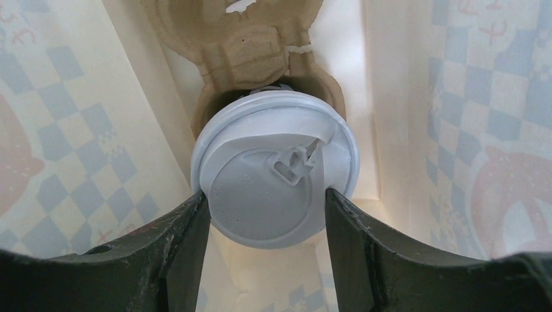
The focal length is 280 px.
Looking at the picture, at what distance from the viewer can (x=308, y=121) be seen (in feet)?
0.423

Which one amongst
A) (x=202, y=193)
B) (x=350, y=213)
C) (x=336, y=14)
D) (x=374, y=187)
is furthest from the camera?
(x=374, y=187)

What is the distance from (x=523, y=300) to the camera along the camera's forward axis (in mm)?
36

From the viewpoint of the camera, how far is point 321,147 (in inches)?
5.25

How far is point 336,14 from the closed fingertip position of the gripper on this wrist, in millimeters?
140

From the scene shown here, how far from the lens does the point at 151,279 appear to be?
72 millimetres

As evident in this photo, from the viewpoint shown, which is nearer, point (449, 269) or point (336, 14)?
point (449, 269)

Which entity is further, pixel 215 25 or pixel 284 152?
pixel 215 25

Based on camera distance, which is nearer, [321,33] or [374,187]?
[321,33]

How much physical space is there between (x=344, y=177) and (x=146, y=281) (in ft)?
0.340

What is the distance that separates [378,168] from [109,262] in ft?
0.772

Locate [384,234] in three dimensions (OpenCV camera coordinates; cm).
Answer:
(3.4, 2.4, 8.8)

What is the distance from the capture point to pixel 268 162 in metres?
0.133

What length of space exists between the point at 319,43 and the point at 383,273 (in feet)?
0.580

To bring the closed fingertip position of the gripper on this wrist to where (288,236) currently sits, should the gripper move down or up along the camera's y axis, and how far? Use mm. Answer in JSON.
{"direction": "down", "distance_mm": 22}

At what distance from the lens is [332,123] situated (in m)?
0.135

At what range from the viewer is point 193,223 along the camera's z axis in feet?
0.358

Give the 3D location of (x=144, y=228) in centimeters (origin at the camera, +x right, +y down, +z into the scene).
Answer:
(-4.4, 2.3, 9.3)

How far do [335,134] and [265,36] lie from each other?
0.241 feet

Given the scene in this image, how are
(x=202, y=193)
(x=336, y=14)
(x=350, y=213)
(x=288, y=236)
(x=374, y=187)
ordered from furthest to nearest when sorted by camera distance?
1. (x=374, y=187)
2. (x=336, y=14)
3. (x=288, y=236)
4. (x=202, y=193)
5. (x=350, y=213)

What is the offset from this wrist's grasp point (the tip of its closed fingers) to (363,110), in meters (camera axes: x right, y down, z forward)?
(0.076, -0.059, 0.083)

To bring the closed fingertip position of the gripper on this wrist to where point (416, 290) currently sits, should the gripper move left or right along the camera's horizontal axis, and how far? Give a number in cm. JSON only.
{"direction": "right", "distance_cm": 3.2}

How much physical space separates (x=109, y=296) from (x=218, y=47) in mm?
143

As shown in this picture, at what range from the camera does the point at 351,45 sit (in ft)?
0.687

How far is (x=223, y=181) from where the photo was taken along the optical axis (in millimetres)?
135

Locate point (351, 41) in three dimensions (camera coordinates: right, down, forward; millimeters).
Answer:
(56, -86, 208)

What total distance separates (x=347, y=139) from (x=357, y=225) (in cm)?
5.5
